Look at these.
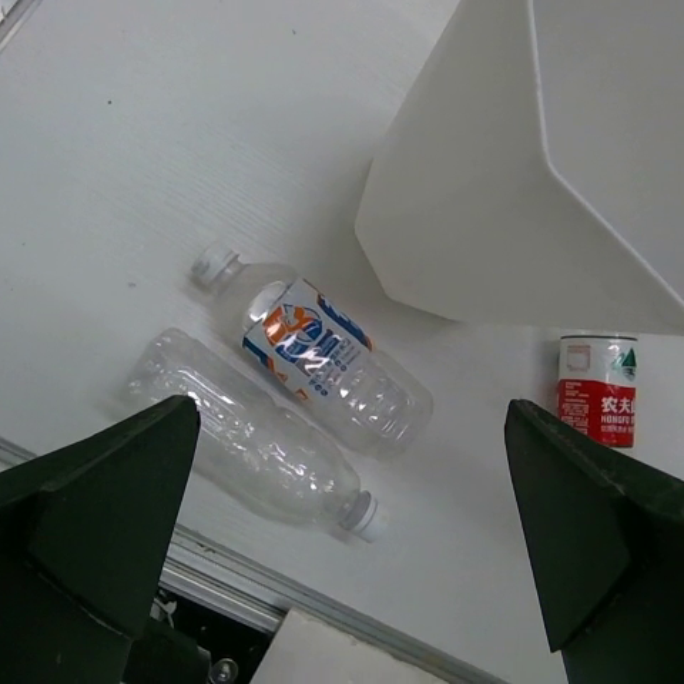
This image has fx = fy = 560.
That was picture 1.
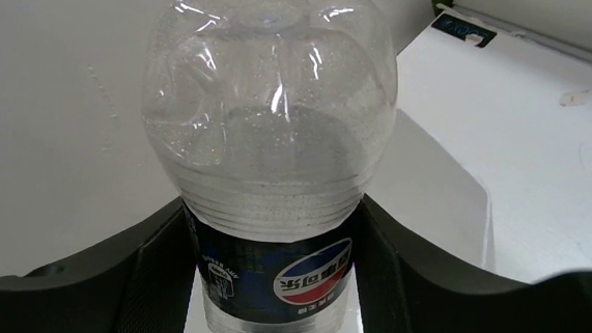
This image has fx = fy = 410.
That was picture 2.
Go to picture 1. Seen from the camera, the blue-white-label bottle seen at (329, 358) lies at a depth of 15 inches.
